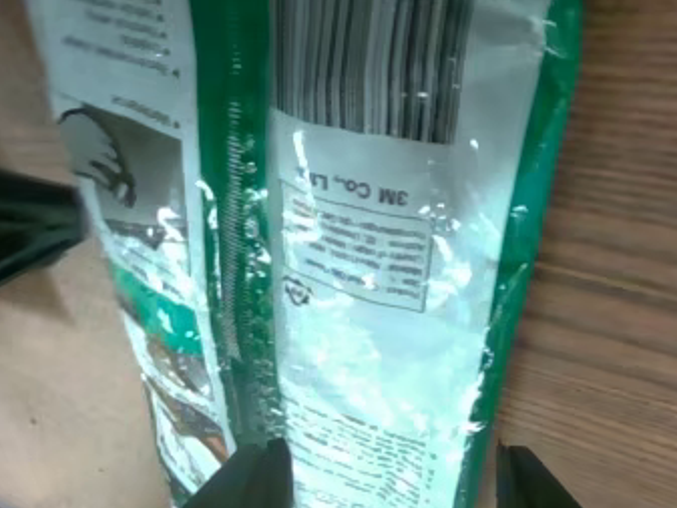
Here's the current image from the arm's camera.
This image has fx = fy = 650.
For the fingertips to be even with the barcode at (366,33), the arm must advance 0.041 meters.
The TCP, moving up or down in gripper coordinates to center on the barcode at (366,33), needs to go 0.058 meters up.
